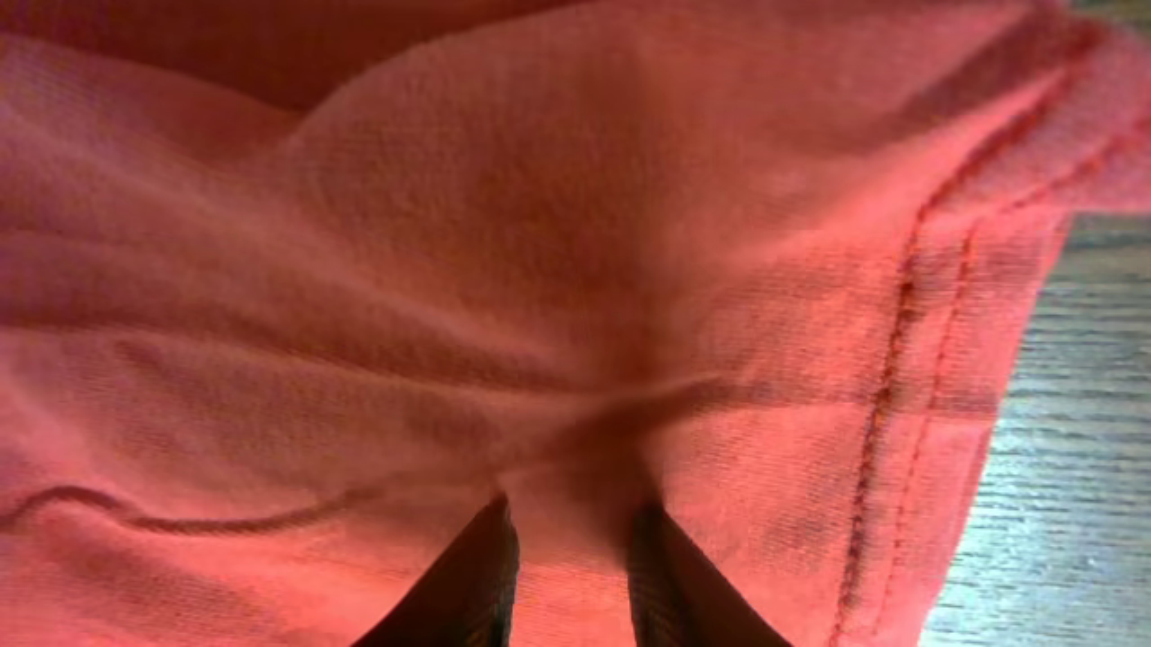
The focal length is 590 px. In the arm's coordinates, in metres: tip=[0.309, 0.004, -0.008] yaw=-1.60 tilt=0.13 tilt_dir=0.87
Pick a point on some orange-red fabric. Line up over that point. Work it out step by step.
Orange-red fabric: at (450, 250)
Spot straight below the gripper: (571, 523)
Offset right in the image: about -0.018 m
Offset up in the image: about 0.045 m
Image right, in the arm's axes = (cos(yaw), sin(yaw)) = (cos(-1.60), sin(-1.60)) = (-0.029, -1.000)
Image up, in the arm's axes = (-sin(yaw), cos(yaw)) = (1.000, -0.029)
Move = offset right * image right + offset up * image up = -0.018 * (-0.029, -1.000) + 0.045 * (1.000, -0.029) = (0.046, 0.017) m
New position = tip + move = (0.309, 0.004) + (0.046, 0.017) = (0.355, 0.021) m
Distance to move = sqrt(0.046^2 + 0.017^2) = 0.049 m
Lined up before the move (within 0.02 m)? 0.049 >= 0.02, so no
